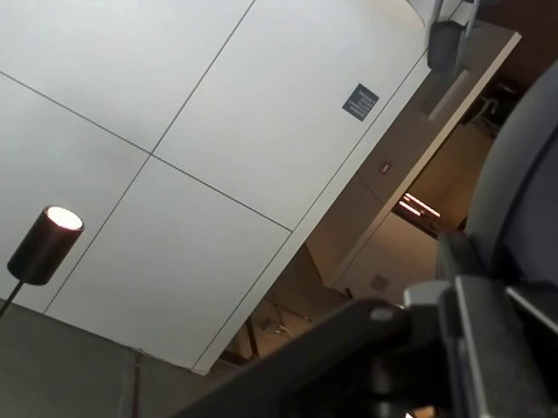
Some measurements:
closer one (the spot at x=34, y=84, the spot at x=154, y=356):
the spot at x=34, y=84
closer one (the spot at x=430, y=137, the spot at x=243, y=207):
the spot at x=243, y=207
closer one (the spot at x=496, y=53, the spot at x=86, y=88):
the spot at x=86, y=88
